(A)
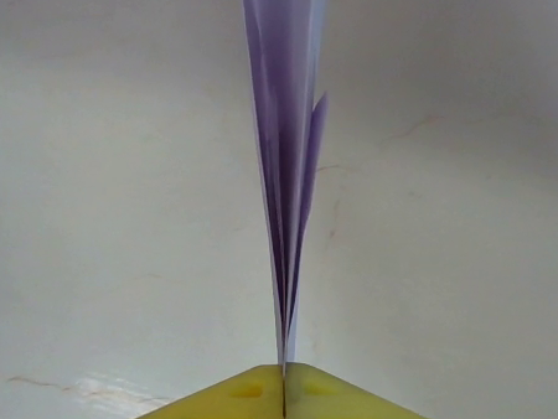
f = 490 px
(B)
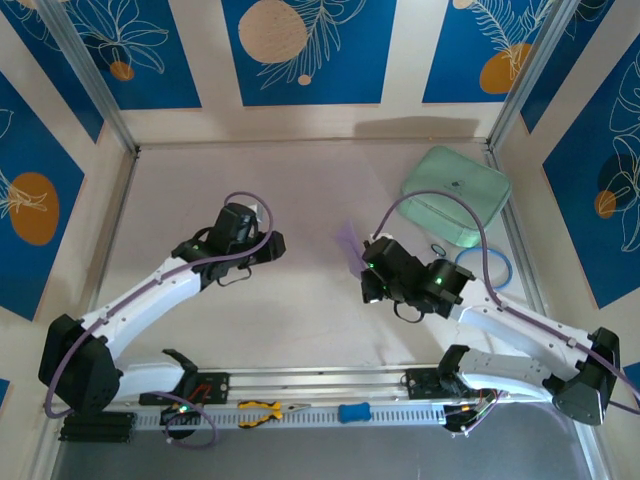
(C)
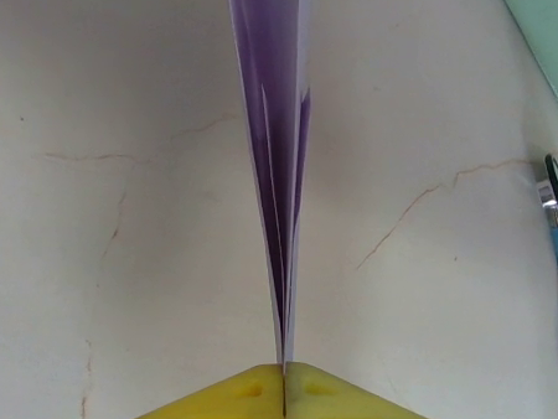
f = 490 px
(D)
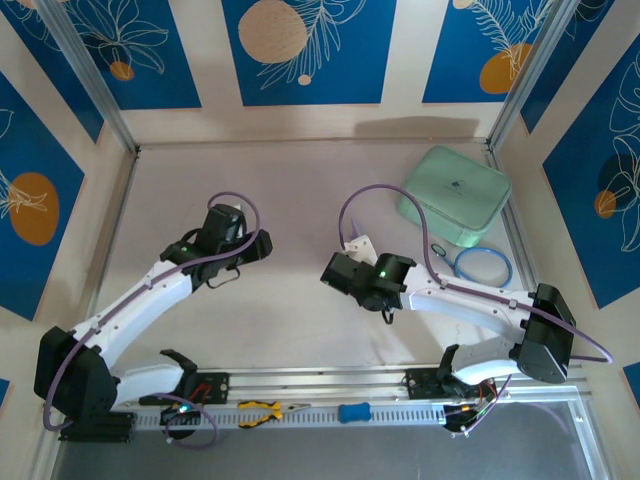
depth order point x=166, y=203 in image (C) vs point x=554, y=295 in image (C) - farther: point x=554, y=295 in image (C)
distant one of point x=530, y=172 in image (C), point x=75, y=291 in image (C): point x=530, y=172 in image (C)
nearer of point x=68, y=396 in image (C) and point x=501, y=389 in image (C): point x=68, y=396 in image (C)
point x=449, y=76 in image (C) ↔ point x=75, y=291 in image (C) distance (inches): 9.3
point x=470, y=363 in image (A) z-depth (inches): 9.0
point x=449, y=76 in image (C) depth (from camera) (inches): 11.4
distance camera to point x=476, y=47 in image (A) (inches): 9.9
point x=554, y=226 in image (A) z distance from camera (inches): 9.1
